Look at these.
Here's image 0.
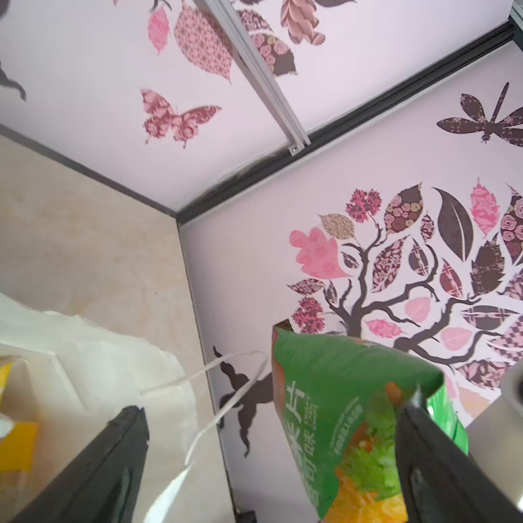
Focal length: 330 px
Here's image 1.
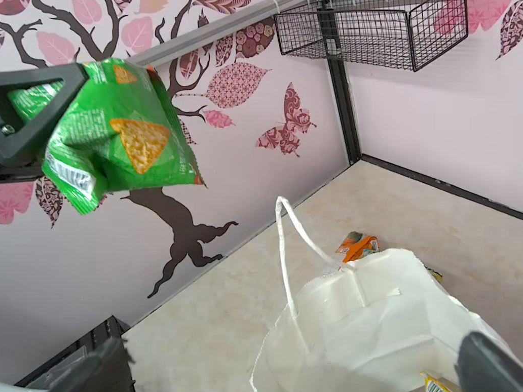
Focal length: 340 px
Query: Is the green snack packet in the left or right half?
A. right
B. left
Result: B. left
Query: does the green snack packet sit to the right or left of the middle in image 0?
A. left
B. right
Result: B. right
